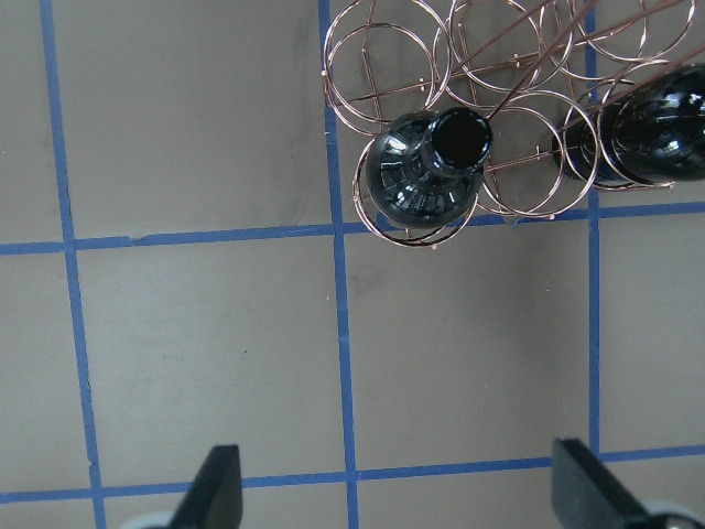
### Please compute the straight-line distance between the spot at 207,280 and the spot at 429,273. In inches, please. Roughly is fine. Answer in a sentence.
The 3D distance between the spot at 207,280 and the spot at 429,273 comes to 8 inches.

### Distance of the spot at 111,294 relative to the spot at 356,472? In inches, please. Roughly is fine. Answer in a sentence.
The real-world distance between the spot at 356,472 and the spot at 111,294 is approximately 11 inches.

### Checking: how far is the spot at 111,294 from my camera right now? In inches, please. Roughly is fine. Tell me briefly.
The scene depth at the spot at 111,294 is 18 inches.

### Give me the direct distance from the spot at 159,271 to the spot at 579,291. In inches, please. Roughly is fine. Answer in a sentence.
Between the spot at 159,271 and the spot at 579,291, the distance is 15 inches.

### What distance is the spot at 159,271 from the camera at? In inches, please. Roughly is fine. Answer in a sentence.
From where the picture was taken, the spot at 159,271 is about 18 inches away.

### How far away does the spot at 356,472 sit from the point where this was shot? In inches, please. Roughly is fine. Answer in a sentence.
From the look of it, the spot at 356,472 is 19 inches from the camera.

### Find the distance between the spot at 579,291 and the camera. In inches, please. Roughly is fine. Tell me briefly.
The spot at 579,291 sits 19 inches from the camera.

